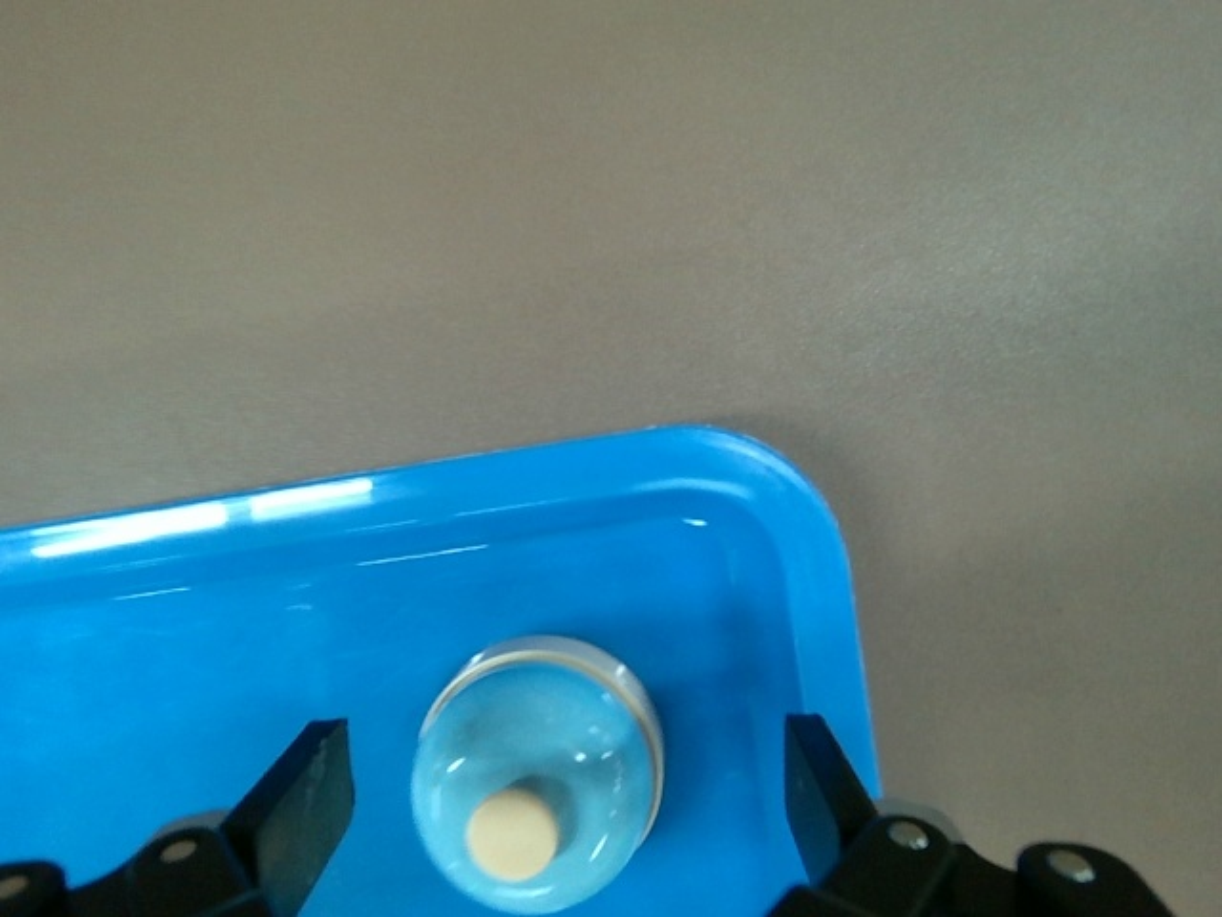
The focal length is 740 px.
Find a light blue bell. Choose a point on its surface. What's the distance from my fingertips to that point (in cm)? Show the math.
Where the fingertips would meet: at (566, 730), depth ≈ 16.4 cm
Light blue bell: at (539, 799), depth ≈ 15.9 cm
Forward = object depth - fingertip depth = 15.9 - 16.4 = -0.5 cm
Right of the fingertips ≈ -0.6 cm
Down from the fingertips ≈ 1.3 cm
Total distance = √(forward² + right² + down²) = √((-0.5)² + (-0.6)² + 1.3²) = 1.5 cm
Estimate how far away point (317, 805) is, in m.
0.13
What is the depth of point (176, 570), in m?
0.19
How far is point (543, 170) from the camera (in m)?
0.20
